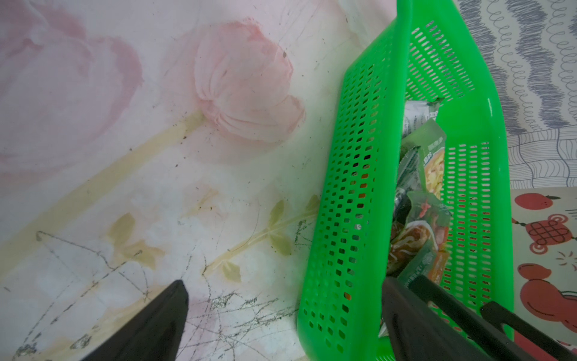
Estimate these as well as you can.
Question: Which direction, right or left, takes the gripper farther from the green packet located at <427, 138>?
Answer: Left.

Question: Answer up or down. In the frame, which way is the green packet located at <427, 138> from the green basket located at <421, 62>?
Answer: Down.

Question: Answer left or right: which side of the hand is the green basket located at <421, 62> on in the photo?
Answer: Right.

